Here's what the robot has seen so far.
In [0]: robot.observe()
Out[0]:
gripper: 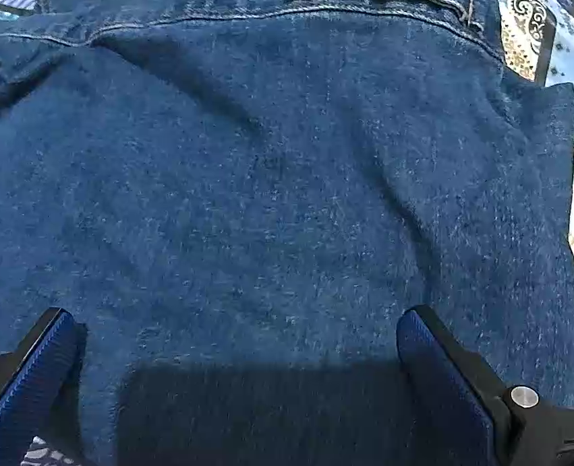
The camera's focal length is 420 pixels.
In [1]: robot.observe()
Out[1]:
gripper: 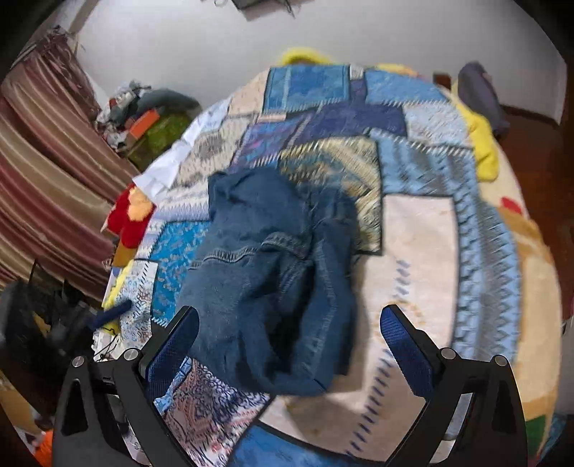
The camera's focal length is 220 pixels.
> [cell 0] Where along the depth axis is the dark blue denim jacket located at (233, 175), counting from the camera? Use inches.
5.7 inches
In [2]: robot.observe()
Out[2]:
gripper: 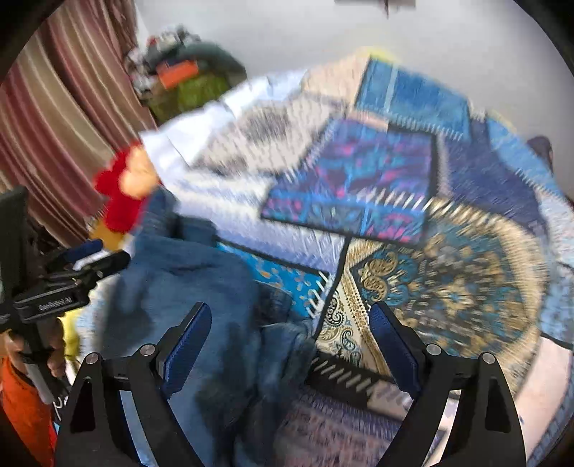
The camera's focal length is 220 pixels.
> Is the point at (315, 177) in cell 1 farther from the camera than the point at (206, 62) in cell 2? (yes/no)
no
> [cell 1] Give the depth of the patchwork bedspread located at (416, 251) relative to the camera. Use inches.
8.5 inches
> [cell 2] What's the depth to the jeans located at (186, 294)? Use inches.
6.6 inches
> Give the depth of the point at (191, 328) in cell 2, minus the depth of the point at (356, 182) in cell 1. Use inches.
-7.9 inches
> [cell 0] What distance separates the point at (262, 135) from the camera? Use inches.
5.7 inches
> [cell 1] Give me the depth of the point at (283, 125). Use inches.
20.3 inches
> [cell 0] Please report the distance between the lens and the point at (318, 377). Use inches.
4.5 inches
